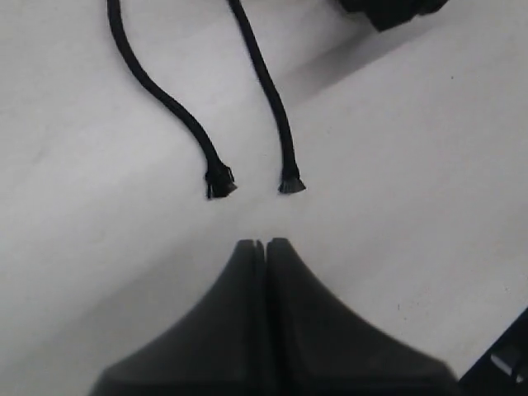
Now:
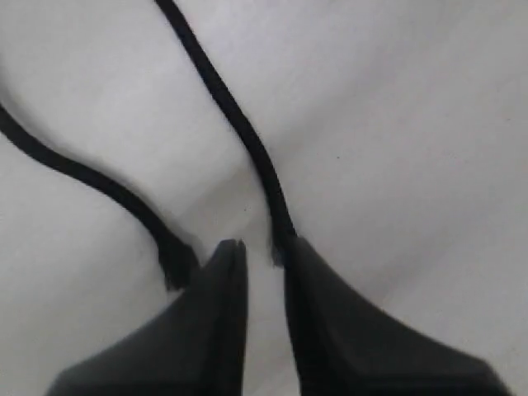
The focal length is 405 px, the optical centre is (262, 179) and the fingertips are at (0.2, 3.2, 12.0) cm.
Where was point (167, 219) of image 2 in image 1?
[217, 147]
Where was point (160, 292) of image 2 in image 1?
[202, 200]
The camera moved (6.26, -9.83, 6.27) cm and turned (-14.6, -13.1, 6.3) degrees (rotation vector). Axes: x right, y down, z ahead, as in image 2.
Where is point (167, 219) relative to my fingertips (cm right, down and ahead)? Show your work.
Same point in image 1: (217, 147)
Lens distortion: small
Corrected for the turn = (217, 147) rotated by (14.6, 13.1, -6.3) degrees = (301, 39)
Parallax in y = 39 − 219 = -180 px
Pixels from centre = 39 − 179 = -140 px
Depth = (focal length × move down − pixels from centre × move ahead) / parallax = (405 × (-9.83) − (-140) × 6.27) / (-180) = (-3981.15 − (-877.8)) / (-180) = -3103.35 / (-180) = 17.2 cm
Right of the camera = (x − centre x) × depth / focal length = (167 − 262) × 17.2 / 405 = -4.0 cm
Down from the camera = (y − centre y) × depth / focal length = (219 − 179) × 17.2 / 405 = 1.7 cm
From the fingertips = (right, down, depth) − fingertips = (-4.0, 1.7, 17.2) − (0.2, 3.2, 12.0) = (-4.2, -1.5, 5.2) cm
Would closing now pinch that exact spot? no
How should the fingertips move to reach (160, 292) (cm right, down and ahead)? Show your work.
Same point in image 1: (202, 200)
Lens distortion: small
Corrected for the turn = (202, 200) rotated by (14.6, 13.1, -6.3) degrees = (292, 97)
Parallax in y = 97 − 292 = -195 px
Pixels from centre = 97 − 179 = -82 px
Depth = (focal length × move down − pixels from centre × move ahead) / parallax = (405 × (-9.83) − (-82) × 6.27) / (-195) = (-3981.15 − (-514.14)) / (-195) = -3467.01 / (-195) = 17.8 cm
Right of the camera = (x − centre x) × depth / focal length = (160 − 262) × 17.8 / 405 = -4.5 cm
Down from the camera = (y − centre y) × depth / focal length = (292 − 179) × 17.8 / 405 = 5.0 cm
From the fingertips = (right, down, depth) − fingertips = (-4.5, 5.0, 17.8) − (0.2, 3.2, 12.0) = (-4.7, 1.8, 5.8) cm
Would closing now pinch that exact spot? no
